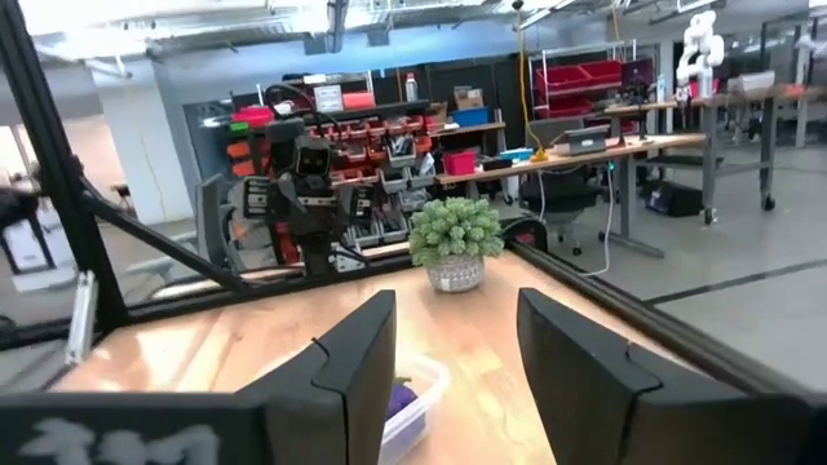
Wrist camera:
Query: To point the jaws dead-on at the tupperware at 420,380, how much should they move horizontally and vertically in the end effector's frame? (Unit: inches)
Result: 0.2 in left, 8.2 in down
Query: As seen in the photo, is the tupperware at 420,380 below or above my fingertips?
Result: below
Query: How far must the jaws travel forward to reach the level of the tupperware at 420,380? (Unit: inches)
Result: around 8.8 in
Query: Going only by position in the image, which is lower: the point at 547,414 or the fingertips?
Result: the point at 547,414
